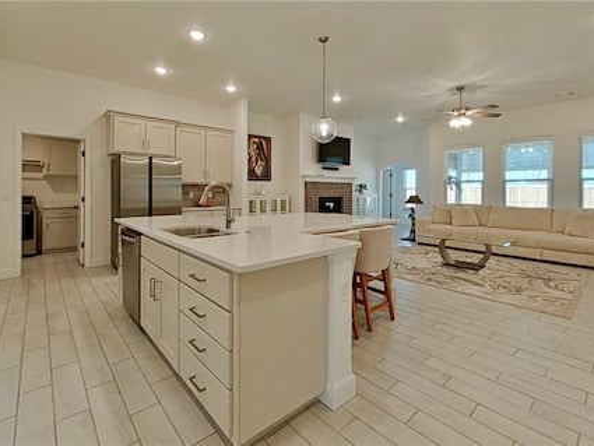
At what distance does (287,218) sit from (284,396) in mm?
2045

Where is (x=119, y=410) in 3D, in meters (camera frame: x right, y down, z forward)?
(-0.93, 0.98, 1.74)

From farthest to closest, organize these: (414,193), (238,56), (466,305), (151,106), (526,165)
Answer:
(414,193)
(526,165)
(151,106)
(238,56)
(466,305)

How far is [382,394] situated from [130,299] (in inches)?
83.7

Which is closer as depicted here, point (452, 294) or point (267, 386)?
point (267, 386)

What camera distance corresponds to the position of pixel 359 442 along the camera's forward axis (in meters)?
1.56

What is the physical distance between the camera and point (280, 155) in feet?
24.9

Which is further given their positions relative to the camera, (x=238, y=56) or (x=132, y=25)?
(x=238, y=56)

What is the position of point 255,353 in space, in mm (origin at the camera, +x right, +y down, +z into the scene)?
(-188, 570, 1482)

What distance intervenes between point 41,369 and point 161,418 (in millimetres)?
1042

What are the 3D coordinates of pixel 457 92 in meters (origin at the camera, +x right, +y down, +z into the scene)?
(2.68, -2.18, 5.78)

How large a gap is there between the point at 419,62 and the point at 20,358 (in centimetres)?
510

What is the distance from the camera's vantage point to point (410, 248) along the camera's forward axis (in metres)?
6.88

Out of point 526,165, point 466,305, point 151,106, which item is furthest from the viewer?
point 526,165

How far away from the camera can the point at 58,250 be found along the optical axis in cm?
614

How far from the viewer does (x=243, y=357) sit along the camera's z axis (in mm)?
1441

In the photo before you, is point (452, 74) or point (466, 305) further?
point (452, 74)

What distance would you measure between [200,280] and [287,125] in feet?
20.6

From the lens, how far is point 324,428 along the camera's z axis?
1646 millimetres

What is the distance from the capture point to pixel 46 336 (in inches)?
102

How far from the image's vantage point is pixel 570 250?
5412 millimetres

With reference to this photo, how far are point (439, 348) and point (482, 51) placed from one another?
3567mm

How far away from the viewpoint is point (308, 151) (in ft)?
24.3
